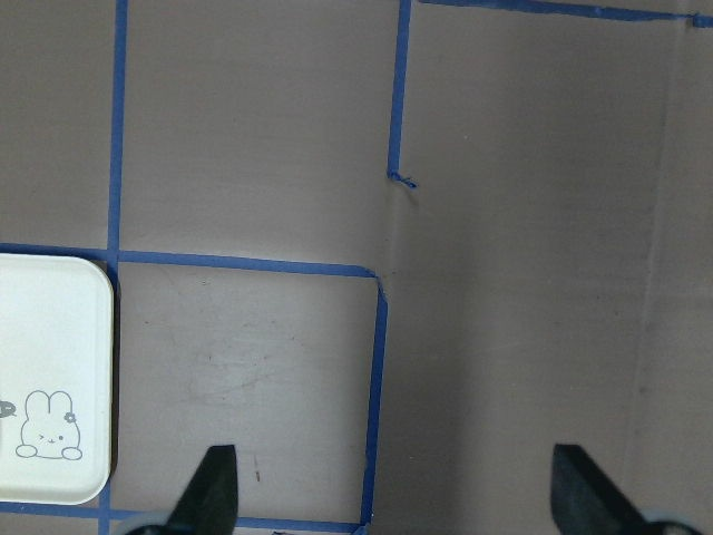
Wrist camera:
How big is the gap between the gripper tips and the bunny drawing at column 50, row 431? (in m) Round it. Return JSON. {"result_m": 0.43}
